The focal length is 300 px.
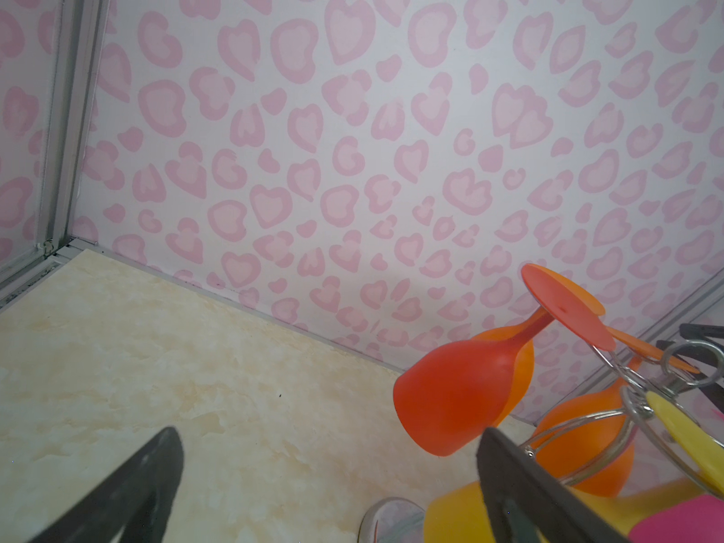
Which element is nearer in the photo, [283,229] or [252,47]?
[252,47]

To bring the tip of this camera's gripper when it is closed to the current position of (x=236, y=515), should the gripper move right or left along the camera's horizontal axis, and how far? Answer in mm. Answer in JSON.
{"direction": "left", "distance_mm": 121}

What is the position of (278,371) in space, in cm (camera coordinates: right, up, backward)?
(-14.1, -15.4, -48.6)

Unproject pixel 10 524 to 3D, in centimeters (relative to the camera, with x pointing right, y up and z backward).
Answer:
(-27.9, -18.8, -20.6)

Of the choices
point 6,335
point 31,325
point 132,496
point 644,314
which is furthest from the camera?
point 644,314

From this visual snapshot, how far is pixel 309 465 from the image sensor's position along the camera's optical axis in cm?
39.7

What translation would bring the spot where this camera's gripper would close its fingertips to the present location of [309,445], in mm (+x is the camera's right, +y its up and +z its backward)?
(-64, -177, -325)

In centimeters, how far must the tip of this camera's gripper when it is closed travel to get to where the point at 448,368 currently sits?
22.5

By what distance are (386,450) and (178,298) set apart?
413 millimetres

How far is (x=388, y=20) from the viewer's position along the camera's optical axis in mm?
430

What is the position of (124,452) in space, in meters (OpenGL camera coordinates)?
(-0.246, -0.175, -0.285)

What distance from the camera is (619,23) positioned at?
499 millimetres

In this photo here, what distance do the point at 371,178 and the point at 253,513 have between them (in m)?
0.46

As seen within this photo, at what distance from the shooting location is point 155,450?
0.08 meters

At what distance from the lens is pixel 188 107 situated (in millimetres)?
420

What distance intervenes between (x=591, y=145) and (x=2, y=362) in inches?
34.49

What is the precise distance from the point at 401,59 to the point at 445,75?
0.07 metres

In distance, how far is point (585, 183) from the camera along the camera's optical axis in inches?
23.88

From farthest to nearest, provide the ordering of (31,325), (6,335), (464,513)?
(31,325) → (6,335) → (464,513)

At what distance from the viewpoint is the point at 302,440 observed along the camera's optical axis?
0.42 m

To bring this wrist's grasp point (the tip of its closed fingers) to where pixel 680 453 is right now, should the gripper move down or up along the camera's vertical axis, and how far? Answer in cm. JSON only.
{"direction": "down", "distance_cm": 2.6}

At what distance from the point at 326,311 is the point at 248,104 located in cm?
37.7

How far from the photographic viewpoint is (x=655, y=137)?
0.59 meters

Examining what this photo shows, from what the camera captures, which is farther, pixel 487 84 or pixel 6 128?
pixel 487 84

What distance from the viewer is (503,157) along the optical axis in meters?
0.56

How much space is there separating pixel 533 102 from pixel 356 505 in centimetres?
62.0
